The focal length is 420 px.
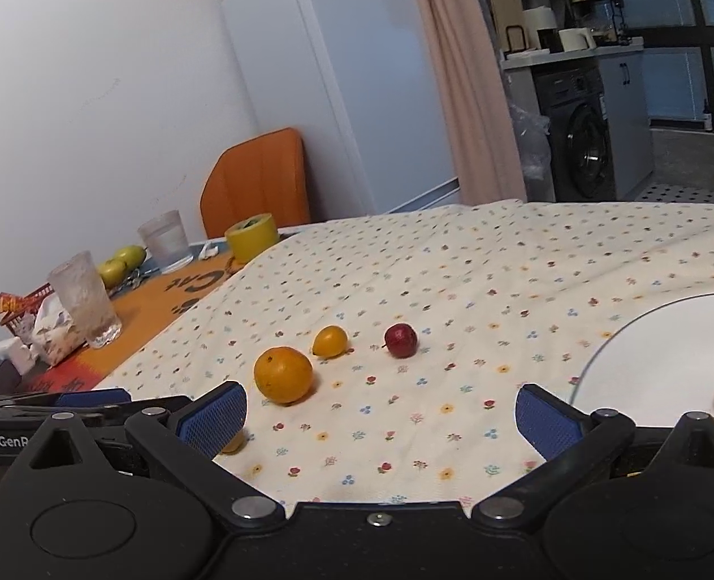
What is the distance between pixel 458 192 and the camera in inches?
49.74

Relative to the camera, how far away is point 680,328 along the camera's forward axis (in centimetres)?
18.8

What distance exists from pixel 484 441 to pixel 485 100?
1.21 metres

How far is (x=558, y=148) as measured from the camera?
4.856 feet

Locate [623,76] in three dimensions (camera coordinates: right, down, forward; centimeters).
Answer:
(142.7, -116.0, 173.4)

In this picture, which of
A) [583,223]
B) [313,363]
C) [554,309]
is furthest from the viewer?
[583,223]

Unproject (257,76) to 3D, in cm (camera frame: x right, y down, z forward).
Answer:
(-33.3, -69.7, 123.2)

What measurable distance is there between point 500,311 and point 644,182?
96.29 inches

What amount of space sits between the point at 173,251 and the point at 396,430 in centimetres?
63.0

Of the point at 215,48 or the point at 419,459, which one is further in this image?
the point at 215,48

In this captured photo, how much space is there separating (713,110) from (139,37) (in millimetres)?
2880

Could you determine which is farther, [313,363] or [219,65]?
[219,65]

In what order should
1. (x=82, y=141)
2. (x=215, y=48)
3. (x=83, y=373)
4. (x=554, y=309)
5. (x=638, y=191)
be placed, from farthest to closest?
1. (x=638, y=191)
2. (x=215, y=48)
3. (x=82, y=141)
4. (x=83, y=373)
5. (x=554, y=309)

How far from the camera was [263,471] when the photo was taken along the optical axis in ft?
0.81

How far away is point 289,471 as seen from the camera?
0.24m

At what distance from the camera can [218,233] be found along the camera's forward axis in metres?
1.36

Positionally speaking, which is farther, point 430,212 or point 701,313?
point 430,212

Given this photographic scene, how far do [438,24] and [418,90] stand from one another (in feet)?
0.75

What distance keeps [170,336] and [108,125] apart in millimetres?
1070

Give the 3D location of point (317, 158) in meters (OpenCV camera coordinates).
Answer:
(-0.115, -0.380, 1.182)

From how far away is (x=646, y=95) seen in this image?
6.538ft

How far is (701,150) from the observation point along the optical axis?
5.799 feet

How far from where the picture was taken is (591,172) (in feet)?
5.39
